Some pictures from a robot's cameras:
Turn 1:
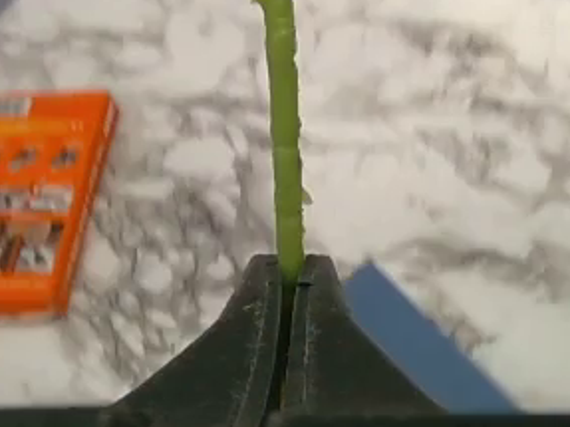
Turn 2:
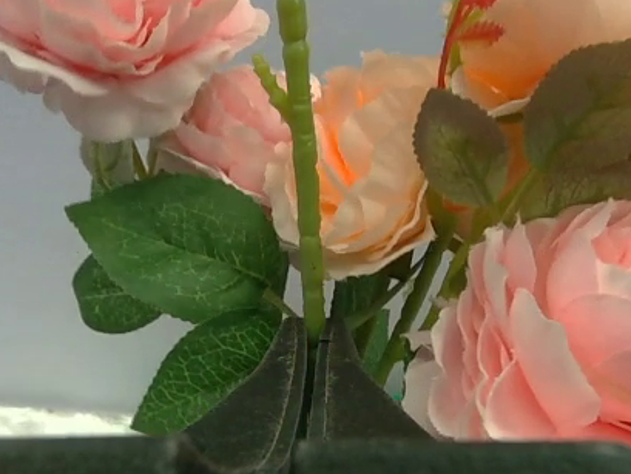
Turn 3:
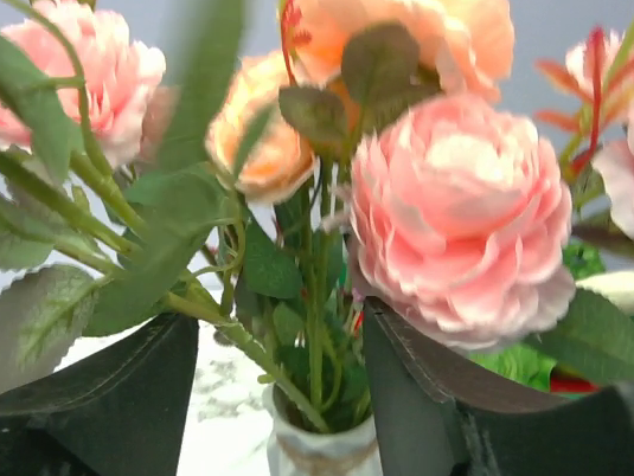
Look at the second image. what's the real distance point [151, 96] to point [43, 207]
Roughly 0.415 meters.
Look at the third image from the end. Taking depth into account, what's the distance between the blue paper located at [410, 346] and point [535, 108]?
Roughly 0.199 meters.
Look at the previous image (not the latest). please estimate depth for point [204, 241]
The depth is 0.159 meters.
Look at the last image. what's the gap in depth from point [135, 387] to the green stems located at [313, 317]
0.135 meters more distance.
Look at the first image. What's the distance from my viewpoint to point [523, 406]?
The depth is 0.445 meters.
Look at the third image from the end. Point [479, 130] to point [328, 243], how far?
That's roughly 0.136 meters.
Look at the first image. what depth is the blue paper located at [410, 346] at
That's 0.475 meters.
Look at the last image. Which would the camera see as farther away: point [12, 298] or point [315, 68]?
That's point [315, 68].
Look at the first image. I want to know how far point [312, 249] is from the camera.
Close to 0.525 meters.
